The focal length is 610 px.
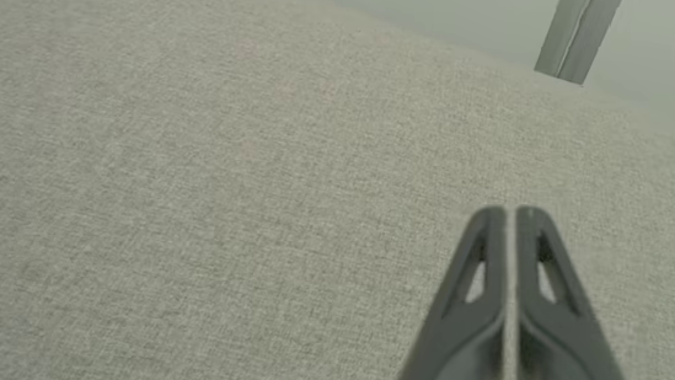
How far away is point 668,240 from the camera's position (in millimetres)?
302

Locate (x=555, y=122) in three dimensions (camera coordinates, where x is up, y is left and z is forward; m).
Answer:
(0.047, -0.147, 0.389)

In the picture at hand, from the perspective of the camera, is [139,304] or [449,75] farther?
[449,75]

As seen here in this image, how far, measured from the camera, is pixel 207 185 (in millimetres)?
288

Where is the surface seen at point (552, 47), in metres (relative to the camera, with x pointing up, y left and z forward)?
(0.196, -0.287, 0.772)

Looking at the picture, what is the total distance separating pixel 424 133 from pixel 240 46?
133mm

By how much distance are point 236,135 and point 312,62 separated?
0.101 metres

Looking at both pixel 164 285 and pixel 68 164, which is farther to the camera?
pixel 68 164

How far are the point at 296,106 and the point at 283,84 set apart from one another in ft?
0.077

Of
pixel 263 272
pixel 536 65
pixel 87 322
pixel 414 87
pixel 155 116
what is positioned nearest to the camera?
pixel 87 322

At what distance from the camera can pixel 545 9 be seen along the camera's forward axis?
2.451 ft

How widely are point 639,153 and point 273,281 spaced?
27.1 cm

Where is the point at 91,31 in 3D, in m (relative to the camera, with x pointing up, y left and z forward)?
(0.091, 0.137, 0.386)

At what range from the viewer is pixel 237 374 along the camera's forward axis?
8.62 inches

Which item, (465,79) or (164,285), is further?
(465,79)

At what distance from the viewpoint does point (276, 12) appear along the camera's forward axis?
0.461 m

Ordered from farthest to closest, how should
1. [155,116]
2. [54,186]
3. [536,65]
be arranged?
[536,65] → [155,116] → [54,186]

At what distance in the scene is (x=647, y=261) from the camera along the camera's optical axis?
0.285 metres

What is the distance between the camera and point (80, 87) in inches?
13.23

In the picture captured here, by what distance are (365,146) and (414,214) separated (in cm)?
5.6

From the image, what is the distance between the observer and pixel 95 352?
221 millimetres

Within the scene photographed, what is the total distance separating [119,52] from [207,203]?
138 mm

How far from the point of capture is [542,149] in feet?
1.171
